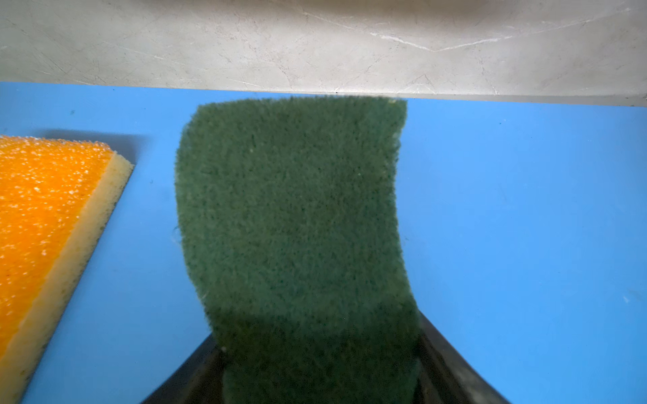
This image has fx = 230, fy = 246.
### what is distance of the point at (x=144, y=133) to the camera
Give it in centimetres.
approximately 14.8 cm

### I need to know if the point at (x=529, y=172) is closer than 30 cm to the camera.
yes

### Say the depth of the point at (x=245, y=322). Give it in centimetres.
approximately 7.0 cm

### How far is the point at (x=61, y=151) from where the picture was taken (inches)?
approximately 4.7 in

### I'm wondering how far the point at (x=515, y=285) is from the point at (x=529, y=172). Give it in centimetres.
approximately 7.1 cm

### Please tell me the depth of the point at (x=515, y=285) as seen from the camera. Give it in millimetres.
approximately 115 mm

